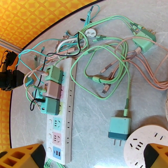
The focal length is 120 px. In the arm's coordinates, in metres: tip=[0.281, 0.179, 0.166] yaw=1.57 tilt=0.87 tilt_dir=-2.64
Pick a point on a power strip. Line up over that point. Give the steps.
Power strip: pixel (69, 110)
Where the gripper would land: (133, 130)
Error right in the picture: about -0.158 m
Error up in the picture: about 0.049 m
Picture right, in the arm's axes = (cos(yaw), sin(yaw)) = (cos(1.57), sin(1.57)) = (0.001, 1.000)
Picture up, in the arm's axes = (-sin(yaw), cos(yaw)) = (-1.000, 0.001)
Move = error right * picture right + error up * picture up = -0.158 * (0.001, 1.000) + 0.049 * (-1.000, 0.001) = (-0.049, -0.158) m
Goal = tip + move = (0.281, 0.179) + (-0.049, -0.158) = (0.232, 0.021) m
Distance to move = sqrt((-0.049)^2 + (-0.158)^2) = 0.165 m
Lined up before the move (within 0.02 m)? 0.165 >= 0.02, so no
